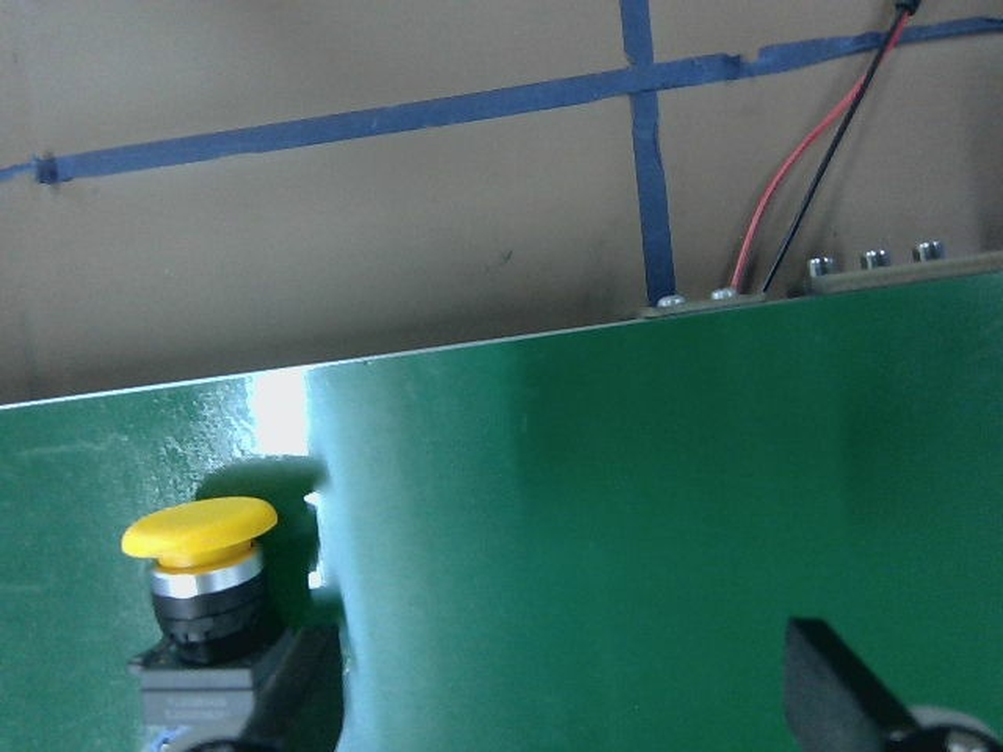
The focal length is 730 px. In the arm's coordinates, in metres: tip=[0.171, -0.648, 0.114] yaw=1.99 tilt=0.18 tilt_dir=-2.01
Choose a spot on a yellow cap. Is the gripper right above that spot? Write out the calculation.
Yellow cap: at (207, 533)
Spot straight below the gripper: (567, 581)
Gap right in the picture ~ -0.100 m
Gap up in the picture ~ 0.017 m
Picture right, in the arm's axes = (cos(yaw), sin(yaw)) = (cos(1.99), sin(1.99)) = (-0.407, 0.913)
Picture up, in the arm's axes = (-sin(yaw), cos(yaw)) = (-0.913, -0.407)
Move = gap right * picture right + gap up * picture up = -0.100 * (-0.407, 0.913) + 0.017 * (-0.913, -0.407) = (0.025, -0.098) m
New position = tip + move = (0.171, -0.648) + (0.025, -0.098) = (0.196, -0.746) m
Length of the move = sqrt(0.025**2 + (-0.098)**2) = 0.101 m
Lined up (within 0.02 m)? 0.101 >= 0.02, so no
